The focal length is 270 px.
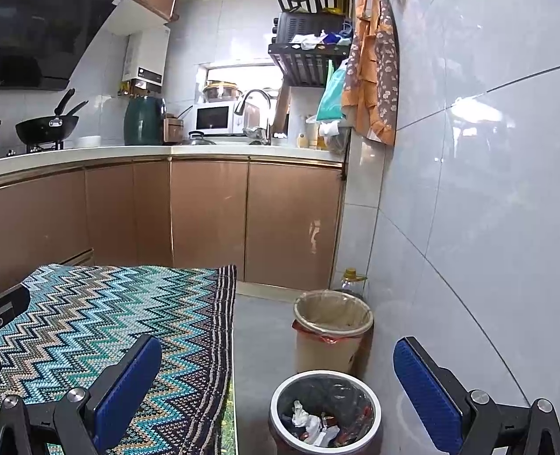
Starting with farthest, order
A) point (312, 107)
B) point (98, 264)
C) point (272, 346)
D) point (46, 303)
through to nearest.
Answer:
1. point (312, 107)
2. point (272, 346)
3. point (98, 264)
4. point (46, 303)

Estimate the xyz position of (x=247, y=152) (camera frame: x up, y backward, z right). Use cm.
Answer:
(36.4, -128.5, -15.4)

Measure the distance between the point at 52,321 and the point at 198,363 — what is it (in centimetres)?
32.8

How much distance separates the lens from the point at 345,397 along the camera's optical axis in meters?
0.578

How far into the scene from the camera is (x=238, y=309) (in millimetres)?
1341

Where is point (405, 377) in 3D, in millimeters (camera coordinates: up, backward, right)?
(-58, -88, 50)

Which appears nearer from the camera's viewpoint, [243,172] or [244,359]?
[244,359]

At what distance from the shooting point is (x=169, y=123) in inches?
56.96

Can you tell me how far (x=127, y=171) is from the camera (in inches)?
41.14

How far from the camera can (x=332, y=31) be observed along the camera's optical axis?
111.3 centimetres

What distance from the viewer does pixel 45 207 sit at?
636mm

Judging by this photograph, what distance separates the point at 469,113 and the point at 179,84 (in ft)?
6.706

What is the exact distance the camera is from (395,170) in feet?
2.674

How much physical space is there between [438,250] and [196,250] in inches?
50.41

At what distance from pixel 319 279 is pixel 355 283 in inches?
13.88

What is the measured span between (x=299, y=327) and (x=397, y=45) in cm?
104.2

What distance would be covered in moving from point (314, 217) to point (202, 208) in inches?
22.73

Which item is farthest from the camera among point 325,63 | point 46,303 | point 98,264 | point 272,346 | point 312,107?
point 312,107

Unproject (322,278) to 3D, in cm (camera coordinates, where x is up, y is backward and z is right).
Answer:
(-25.8, -137.8, 21.9)

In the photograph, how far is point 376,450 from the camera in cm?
44.7

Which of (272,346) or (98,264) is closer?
(98,264)

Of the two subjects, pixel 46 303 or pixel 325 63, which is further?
pixel 325 63

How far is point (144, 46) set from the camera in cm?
140.2
